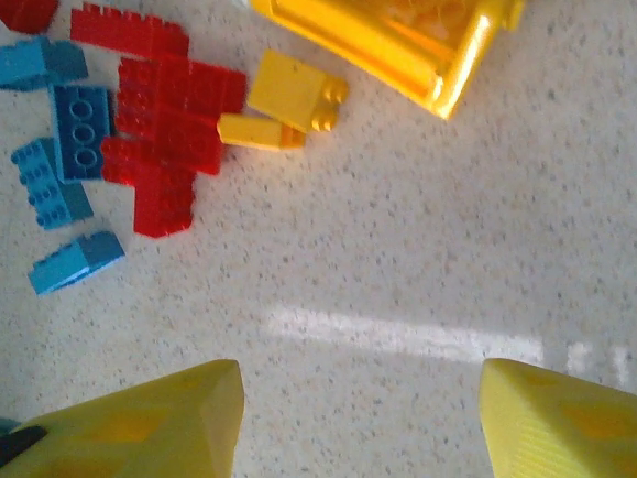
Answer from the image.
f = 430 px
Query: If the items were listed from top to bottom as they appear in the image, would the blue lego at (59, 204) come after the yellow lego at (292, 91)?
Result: yes
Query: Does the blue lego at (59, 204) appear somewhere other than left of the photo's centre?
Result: no
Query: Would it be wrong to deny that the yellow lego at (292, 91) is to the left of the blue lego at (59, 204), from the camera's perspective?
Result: no
